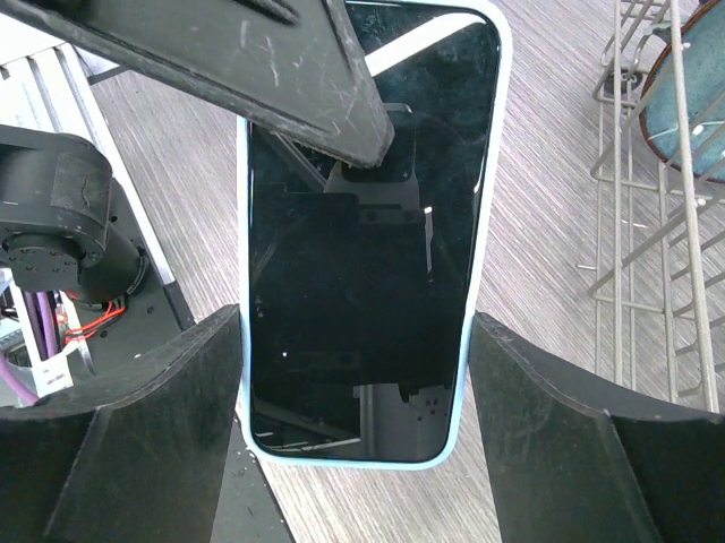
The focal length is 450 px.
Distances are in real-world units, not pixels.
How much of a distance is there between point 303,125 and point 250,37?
0.021 m

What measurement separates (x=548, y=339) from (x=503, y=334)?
0.260 meters

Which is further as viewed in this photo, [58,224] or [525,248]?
[525,248]

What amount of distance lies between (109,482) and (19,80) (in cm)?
57.9

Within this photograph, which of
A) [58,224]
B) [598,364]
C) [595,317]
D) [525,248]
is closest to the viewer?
[58,224]

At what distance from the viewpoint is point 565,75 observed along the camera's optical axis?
46.6 cm

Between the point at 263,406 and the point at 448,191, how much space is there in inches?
3.62

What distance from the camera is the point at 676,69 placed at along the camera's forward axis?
0.811 ft

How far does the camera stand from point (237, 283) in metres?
0.377

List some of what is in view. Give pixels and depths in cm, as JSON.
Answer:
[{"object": "phone", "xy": [357, 226], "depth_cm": 13.2}]

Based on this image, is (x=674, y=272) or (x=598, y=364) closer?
(x=598, y=364)

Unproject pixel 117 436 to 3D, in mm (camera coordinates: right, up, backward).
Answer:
(-39, -26, -70)

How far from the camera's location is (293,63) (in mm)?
100

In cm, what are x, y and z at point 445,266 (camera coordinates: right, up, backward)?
(2.5, 0.1, -13.5)

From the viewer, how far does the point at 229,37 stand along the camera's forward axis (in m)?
0.095

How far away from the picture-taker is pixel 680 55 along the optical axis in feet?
0.817

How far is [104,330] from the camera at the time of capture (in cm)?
35.6

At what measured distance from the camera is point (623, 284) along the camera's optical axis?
369 mm
